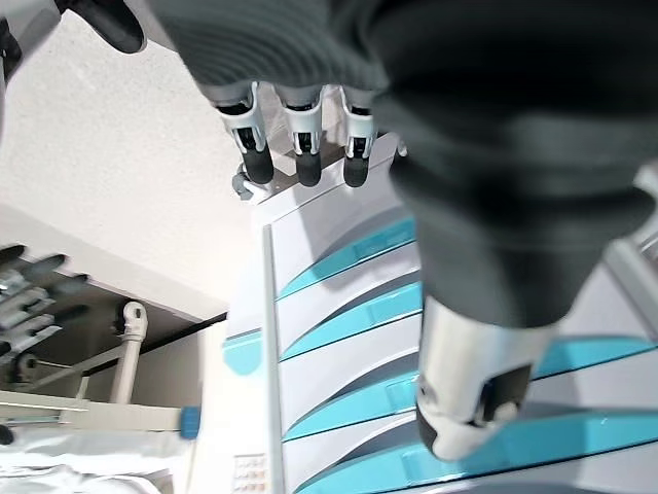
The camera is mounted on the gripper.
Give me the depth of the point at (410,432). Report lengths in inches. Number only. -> 14.3
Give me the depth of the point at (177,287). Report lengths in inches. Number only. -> 47.8
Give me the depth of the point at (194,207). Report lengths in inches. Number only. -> 36.7
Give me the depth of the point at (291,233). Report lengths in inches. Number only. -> 26.1
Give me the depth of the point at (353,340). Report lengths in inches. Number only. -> 18.2
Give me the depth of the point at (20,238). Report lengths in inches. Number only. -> 35.9
